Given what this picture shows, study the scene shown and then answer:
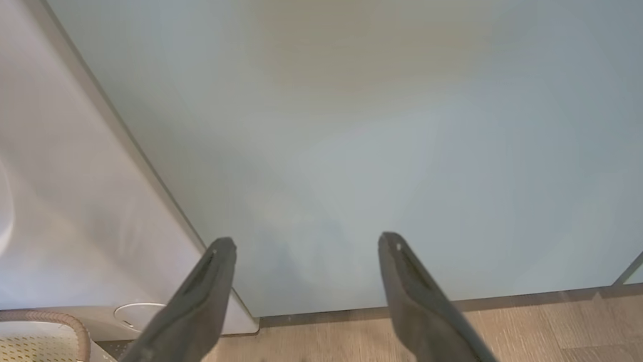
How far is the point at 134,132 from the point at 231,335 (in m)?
0.38

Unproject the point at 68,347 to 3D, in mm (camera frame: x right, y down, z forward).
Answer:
(-326, 214, 413)

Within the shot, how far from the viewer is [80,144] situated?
0.22m

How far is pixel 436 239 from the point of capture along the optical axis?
12.17 inches

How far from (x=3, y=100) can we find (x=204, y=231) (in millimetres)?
157

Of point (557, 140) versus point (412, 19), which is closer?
point (412, 19)

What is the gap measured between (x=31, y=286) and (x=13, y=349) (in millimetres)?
173

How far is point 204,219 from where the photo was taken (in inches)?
10.86

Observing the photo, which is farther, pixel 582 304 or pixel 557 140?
pixel 582 304

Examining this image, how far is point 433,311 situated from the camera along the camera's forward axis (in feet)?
0.24

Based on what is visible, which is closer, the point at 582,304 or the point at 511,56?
the point at 511,56

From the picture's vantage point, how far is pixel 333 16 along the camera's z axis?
0.559 feet

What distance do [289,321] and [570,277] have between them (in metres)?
0.35

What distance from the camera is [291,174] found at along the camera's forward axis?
244 mm

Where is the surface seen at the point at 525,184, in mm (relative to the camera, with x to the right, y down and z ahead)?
(152, 3, 263)

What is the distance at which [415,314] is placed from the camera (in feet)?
0.25

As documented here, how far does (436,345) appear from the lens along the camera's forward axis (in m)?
0.07
